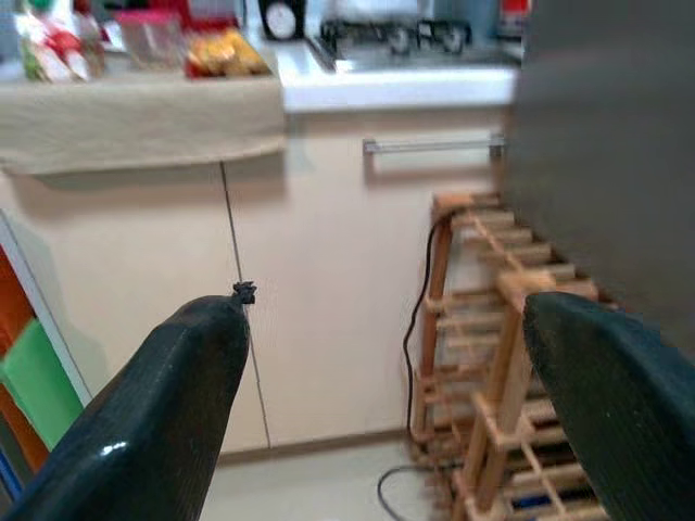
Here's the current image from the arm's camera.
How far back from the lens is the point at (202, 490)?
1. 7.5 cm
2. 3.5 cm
1

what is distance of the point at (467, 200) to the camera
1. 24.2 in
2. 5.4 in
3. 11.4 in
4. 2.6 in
1

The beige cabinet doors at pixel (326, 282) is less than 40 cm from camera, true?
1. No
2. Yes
1

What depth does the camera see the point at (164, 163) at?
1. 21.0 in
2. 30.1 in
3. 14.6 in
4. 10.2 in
1

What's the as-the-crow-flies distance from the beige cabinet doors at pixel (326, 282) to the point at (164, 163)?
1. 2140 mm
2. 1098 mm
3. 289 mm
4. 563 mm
3

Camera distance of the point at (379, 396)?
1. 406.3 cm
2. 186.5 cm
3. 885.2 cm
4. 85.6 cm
4

